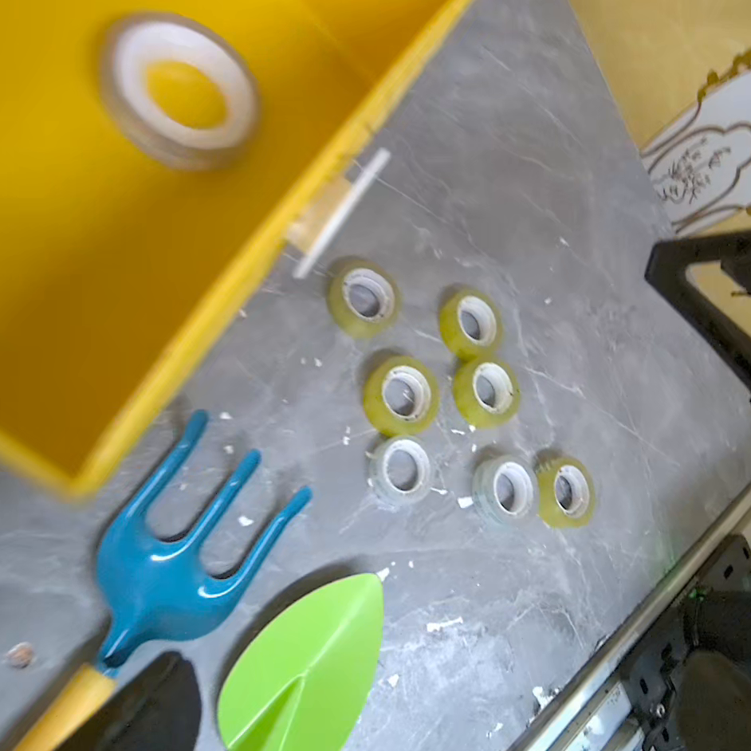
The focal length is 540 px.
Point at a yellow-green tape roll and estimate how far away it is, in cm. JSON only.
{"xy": [398, 390], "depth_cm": 36.7}
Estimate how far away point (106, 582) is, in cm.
24.9
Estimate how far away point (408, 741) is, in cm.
30.9
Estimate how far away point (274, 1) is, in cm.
20.3
